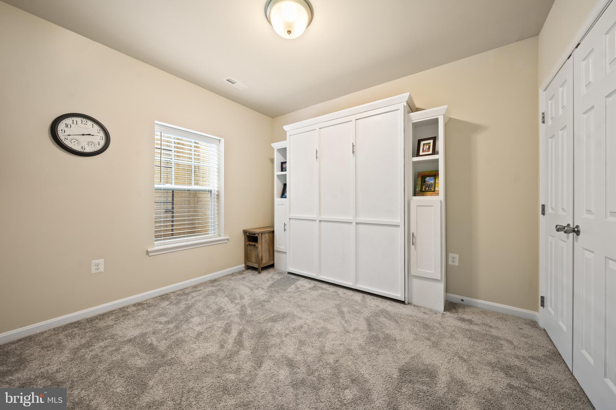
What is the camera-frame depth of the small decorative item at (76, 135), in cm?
190.7
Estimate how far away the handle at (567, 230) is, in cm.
131.0
